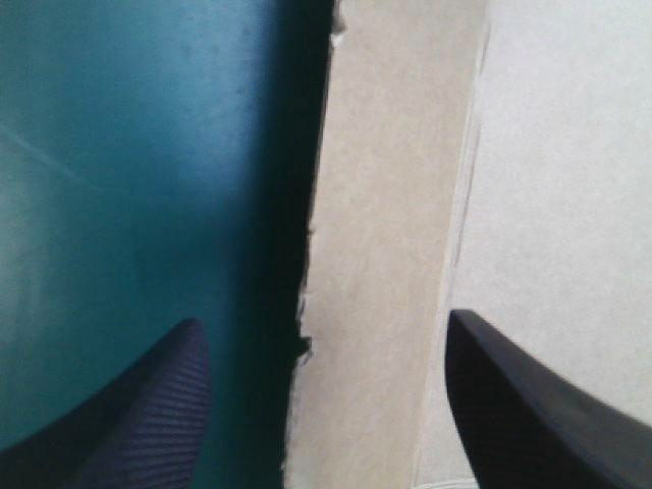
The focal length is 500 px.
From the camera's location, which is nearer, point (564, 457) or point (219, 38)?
point (564, 457)

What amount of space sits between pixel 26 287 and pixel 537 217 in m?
0.21

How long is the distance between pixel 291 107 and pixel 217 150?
33mm

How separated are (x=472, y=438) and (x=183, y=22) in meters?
0.16

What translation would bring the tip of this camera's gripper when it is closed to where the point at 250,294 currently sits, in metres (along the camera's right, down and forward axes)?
(-0.031, -0.001, 0.083)

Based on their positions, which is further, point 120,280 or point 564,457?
point 120,280

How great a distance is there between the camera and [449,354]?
0.12 metres

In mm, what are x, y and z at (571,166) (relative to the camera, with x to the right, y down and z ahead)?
(113, -24, 231)

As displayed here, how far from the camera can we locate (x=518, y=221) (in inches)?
9.02

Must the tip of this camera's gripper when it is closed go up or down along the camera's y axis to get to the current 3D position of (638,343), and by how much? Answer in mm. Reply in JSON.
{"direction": "down", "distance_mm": 32}

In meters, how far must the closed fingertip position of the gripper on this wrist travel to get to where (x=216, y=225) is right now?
0.09

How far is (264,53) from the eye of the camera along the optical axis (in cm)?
19.0

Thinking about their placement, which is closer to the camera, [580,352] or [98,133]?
[98,133]

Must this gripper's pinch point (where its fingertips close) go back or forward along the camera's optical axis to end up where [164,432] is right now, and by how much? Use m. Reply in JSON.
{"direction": "back", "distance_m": 0.030}

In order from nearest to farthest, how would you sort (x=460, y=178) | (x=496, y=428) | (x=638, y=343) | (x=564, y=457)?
(x=564, y=457)
(x=496, y=428)
(x=460, y=178)
(x=638, y=343)

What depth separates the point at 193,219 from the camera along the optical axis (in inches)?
7.58

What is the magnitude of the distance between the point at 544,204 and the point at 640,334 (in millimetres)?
93

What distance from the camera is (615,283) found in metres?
0.25

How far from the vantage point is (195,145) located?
0.618ft

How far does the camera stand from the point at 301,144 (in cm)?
19.8

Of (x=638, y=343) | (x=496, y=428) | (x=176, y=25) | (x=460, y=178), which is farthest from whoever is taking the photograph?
(x=638, y=343)

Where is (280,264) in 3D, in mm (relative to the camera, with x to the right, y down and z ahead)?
(-17, 18, 204)

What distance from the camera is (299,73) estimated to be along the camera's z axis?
0.636 ft

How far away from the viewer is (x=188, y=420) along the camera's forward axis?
0.336ft

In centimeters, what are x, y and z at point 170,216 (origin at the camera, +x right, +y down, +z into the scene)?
(-5.7, -0.1, 19.1)

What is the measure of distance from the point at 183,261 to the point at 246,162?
45mm

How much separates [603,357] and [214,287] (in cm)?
19.6
